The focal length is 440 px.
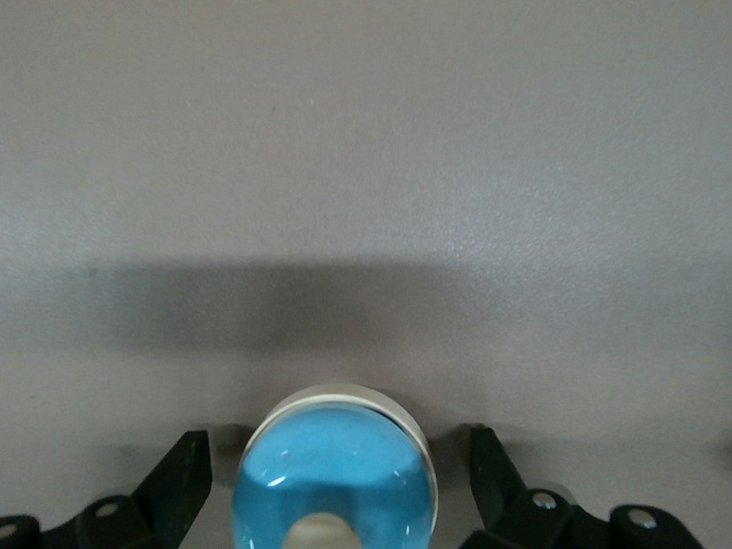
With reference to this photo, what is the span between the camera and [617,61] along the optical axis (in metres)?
0.14

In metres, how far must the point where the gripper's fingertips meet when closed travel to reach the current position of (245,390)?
0.04

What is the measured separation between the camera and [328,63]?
0.14 metres

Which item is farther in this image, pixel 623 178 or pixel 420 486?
pixel 623 178

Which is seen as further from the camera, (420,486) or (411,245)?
(411,245)

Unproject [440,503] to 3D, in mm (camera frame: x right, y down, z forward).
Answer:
(23, 74, 143)

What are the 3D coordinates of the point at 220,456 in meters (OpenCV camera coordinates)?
(-0.050, 0.061, 0.147)

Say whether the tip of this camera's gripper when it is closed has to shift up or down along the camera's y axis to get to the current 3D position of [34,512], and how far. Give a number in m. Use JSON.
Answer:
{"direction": "down", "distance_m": 0.021}

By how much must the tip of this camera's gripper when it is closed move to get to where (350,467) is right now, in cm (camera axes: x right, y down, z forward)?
(0.6, -1.0, -4.9)

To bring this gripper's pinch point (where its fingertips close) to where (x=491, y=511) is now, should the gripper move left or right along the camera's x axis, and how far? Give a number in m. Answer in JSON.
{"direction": "right", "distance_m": 0.045}

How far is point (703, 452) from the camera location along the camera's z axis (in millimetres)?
138

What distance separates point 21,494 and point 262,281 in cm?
11.1

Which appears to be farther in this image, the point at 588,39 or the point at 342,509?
the point at 588,39

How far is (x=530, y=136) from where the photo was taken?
5.54 inches

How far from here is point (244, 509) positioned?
0.12m

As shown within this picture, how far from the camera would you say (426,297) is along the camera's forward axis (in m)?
0.14

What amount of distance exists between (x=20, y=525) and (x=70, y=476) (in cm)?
5.9

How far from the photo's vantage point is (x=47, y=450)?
0.15 meters

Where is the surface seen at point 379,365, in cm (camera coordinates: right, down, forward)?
(0.3, 2.9, 14.4)

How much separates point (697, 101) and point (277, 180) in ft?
0.44

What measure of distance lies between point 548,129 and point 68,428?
0.19 meters

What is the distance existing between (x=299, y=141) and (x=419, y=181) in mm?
41

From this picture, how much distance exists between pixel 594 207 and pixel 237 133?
118mm

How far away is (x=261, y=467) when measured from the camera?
4.60 inches

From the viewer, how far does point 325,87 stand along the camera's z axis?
0.14m
